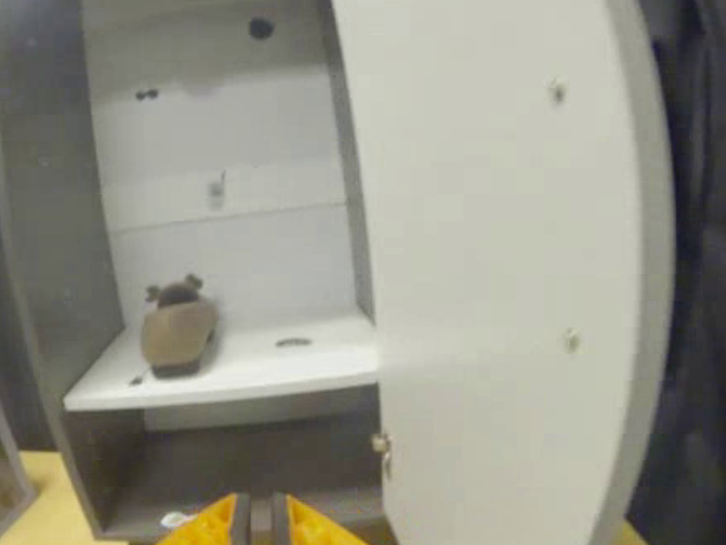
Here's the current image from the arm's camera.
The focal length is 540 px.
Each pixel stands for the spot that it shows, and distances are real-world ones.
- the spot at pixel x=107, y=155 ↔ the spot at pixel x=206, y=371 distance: 39 cm
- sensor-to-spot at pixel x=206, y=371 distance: 54 cm
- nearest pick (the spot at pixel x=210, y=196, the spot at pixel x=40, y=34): the spot at pixel x=40, y=34
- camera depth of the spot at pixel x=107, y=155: 69 cm
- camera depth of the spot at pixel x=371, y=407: 82 cm
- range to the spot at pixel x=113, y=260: 71 cm
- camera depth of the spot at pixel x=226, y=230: 74 cm
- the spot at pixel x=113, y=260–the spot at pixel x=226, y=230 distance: 17 cm
